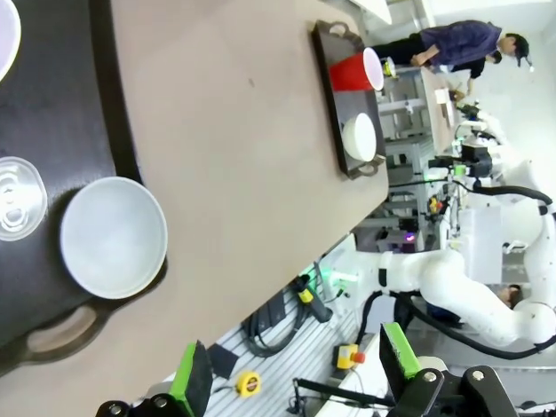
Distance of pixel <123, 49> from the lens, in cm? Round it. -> Around 32 cm.
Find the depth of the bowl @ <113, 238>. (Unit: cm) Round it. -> Around 31 cm.
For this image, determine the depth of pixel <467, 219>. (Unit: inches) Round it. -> Around 97 in.
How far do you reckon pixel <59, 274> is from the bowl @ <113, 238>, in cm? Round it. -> Around 7 cm.
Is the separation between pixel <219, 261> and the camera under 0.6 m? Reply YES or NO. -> YES.
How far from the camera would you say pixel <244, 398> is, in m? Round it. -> Around 0.66 m.
